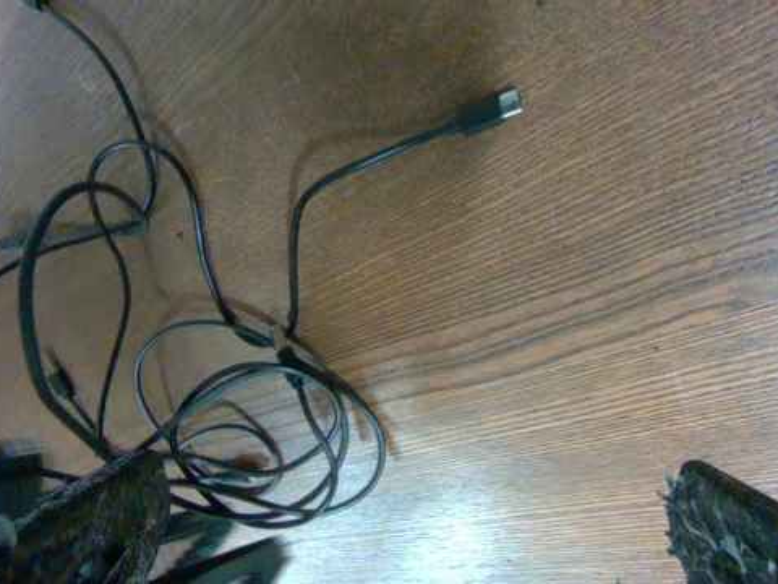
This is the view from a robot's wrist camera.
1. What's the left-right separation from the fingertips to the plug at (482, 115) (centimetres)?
right: 2.0 cm
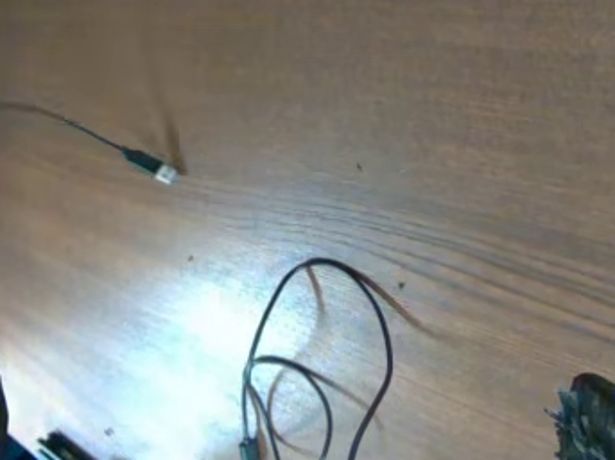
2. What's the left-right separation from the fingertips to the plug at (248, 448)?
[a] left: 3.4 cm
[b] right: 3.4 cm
a
